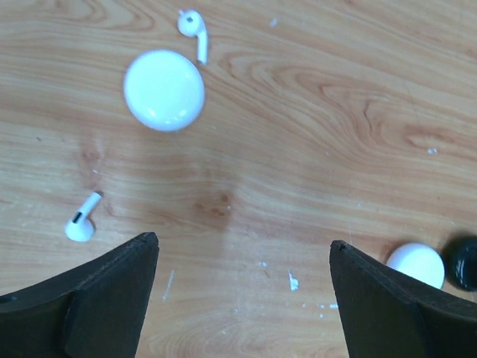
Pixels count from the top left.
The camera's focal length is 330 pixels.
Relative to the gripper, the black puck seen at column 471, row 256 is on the right.
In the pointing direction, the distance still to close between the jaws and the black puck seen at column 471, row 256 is 0.06 m.
